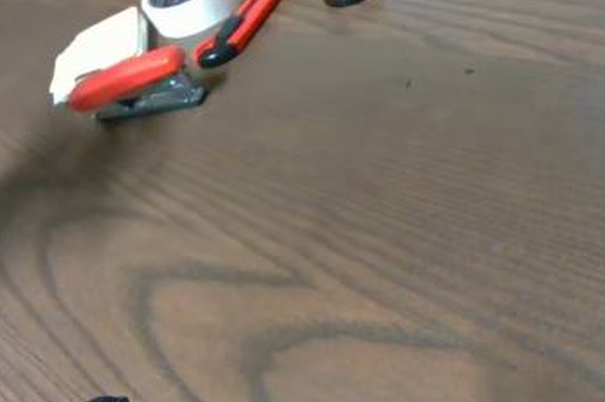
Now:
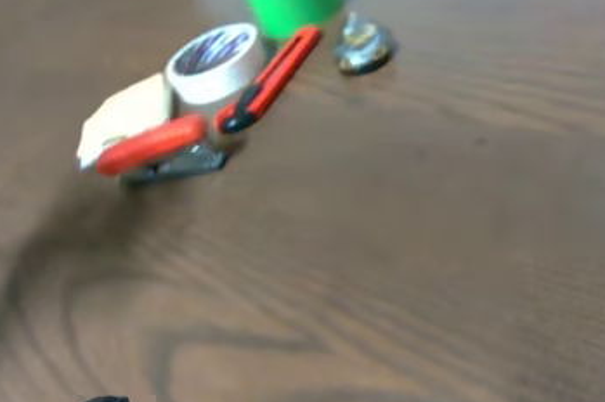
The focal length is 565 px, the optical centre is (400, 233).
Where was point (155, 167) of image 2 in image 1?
[130, 103]
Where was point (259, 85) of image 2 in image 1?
[240, 17]
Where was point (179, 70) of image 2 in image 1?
[155, 2]
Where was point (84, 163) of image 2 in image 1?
[56, 100]
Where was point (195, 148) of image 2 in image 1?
[172, 82]
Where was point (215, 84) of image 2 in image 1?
[194, 16]
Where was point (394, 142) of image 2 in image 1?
[381, 74]
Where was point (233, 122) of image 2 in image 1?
[212, 55]
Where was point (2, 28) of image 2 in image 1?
out of view
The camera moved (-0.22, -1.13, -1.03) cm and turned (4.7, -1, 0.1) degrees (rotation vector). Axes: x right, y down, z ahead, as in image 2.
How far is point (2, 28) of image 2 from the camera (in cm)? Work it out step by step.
In image 1: out of view, so can't triangulate
Estimated depth ≈ 90.6 cm
